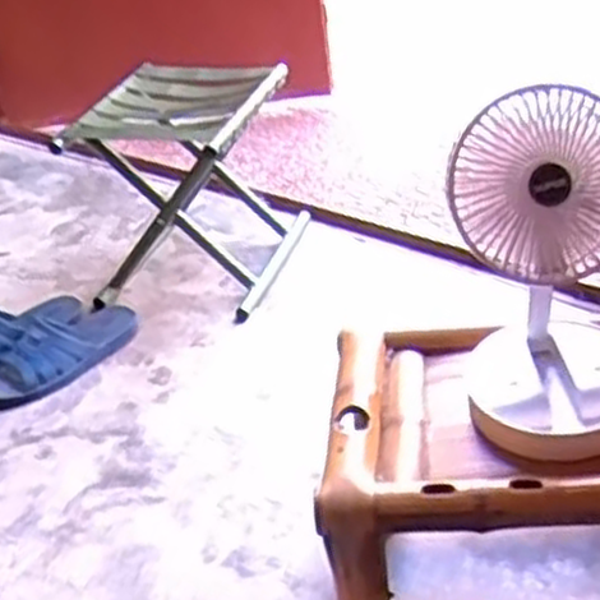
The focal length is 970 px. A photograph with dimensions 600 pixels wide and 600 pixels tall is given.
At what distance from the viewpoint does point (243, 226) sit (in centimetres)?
171.0

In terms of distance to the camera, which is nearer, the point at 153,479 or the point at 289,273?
the point at 153,479

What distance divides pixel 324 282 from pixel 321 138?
59.6cm

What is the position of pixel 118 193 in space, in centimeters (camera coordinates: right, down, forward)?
(-36.0, -21.3, 194.5)

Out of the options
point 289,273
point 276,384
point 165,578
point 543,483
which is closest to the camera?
point 543,483

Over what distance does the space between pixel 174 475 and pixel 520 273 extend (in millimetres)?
614

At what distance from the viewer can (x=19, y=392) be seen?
1414mm

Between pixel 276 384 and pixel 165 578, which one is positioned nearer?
pixel 165 578

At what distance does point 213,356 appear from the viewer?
144.2 cm

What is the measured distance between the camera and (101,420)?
4.500 feet

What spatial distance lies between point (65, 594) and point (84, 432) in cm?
27.9

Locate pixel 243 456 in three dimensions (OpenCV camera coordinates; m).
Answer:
(-0.072, 0.200, 1.271)

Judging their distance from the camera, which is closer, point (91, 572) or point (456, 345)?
point (456, 345)

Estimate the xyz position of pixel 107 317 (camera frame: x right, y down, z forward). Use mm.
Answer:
(-294, 25, 1524)

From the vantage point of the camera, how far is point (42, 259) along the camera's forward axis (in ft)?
5.767

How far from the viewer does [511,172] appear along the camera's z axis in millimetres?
767

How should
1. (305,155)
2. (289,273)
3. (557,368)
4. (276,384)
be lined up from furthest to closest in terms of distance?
(305,155)
(289,273)
(276,384)
(557,368)

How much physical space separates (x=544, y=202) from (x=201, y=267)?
0.931m

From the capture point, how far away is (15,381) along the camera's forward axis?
142.3 centimetres

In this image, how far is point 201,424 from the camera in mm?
1323

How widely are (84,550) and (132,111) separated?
709 mm

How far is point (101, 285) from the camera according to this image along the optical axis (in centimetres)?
160.7

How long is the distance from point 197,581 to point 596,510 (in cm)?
49.2
